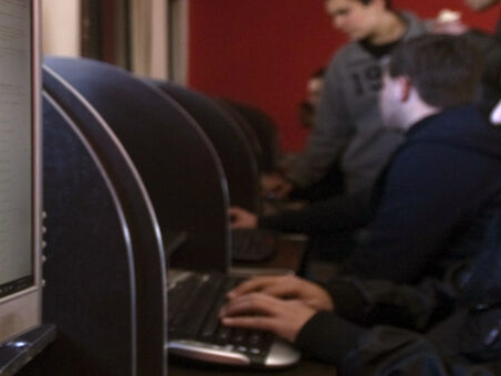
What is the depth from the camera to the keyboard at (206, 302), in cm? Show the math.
Edges: (166, 349), (298, 350)
Actual size across the line of sight ≈ 19.7 cm
Size in the image = sqrt((298 - 166)^2 + (350 - 349)^2) = 132 px
Focal length ≈ 560 px
Distance = focal length * actual size / size in the image = 560 * 19.7 / 132 = 83.6 cm
